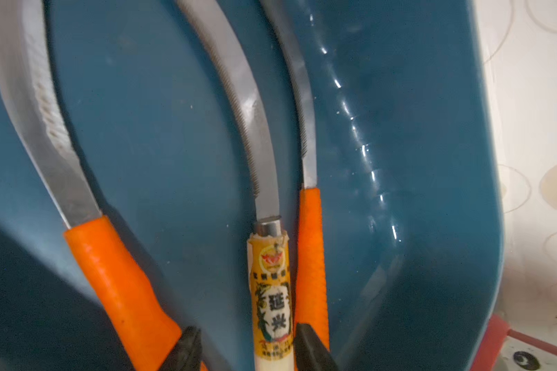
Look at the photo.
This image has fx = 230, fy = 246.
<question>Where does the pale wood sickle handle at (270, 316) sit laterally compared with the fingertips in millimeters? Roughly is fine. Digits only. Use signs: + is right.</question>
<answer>11</answer>
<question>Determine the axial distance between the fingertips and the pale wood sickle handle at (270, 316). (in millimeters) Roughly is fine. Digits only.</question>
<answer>22</answer>
